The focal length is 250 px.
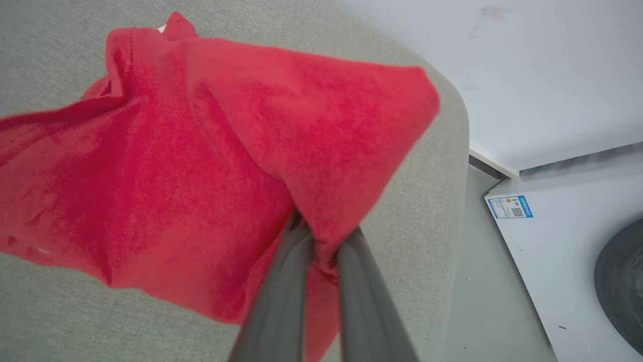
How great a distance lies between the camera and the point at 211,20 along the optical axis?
221 mm

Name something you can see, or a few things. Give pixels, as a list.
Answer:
- garment (201, 151)

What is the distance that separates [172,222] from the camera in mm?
152

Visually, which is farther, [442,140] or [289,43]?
[442,140]

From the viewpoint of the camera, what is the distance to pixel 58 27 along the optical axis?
0.17 metres

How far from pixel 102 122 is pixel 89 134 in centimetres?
1.2

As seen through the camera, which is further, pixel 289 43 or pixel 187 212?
pixel 289 43

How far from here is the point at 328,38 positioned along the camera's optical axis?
0.27 metres

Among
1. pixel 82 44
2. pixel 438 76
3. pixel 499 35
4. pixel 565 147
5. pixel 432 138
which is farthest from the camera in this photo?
pixel 565 147

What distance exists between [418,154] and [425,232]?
0.09m

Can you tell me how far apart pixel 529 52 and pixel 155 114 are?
598 millimetres

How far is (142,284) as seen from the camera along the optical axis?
149mm

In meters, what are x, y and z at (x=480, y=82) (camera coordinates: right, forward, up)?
(0.351, 0.526, 0.208)

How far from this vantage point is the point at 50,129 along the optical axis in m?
0.15

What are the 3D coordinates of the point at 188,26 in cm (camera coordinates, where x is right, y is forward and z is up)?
(-10.9, 20.1, 12.6)

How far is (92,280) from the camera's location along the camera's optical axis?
0.15m

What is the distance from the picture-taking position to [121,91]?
155 millimetres

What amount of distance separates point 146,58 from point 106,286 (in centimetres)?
15.5
